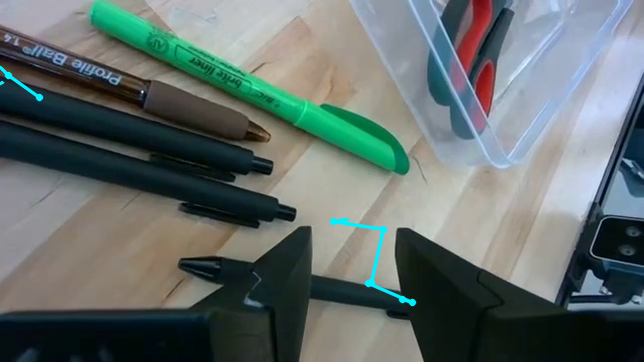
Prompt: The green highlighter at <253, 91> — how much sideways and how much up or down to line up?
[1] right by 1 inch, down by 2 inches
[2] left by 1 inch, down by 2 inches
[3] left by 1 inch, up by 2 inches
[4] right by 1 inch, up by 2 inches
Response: 3

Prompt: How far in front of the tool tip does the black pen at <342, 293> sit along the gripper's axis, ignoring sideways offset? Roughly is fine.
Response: 1 inch.

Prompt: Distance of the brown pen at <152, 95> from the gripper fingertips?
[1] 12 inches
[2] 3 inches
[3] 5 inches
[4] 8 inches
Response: 2

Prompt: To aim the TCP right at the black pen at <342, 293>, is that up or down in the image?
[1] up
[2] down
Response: 2

